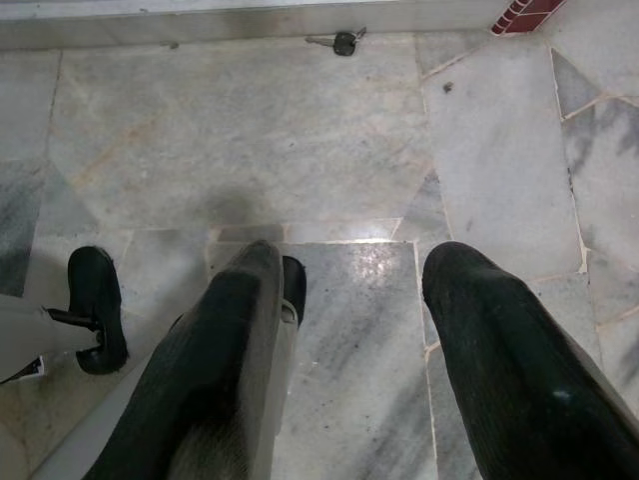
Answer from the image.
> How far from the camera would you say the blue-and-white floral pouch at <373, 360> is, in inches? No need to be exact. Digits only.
Not in the image
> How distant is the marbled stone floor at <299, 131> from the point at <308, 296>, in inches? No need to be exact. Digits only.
10
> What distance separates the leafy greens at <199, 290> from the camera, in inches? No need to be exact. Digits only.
Leafy greens not found
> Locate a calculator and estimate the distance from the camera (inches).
Not visible
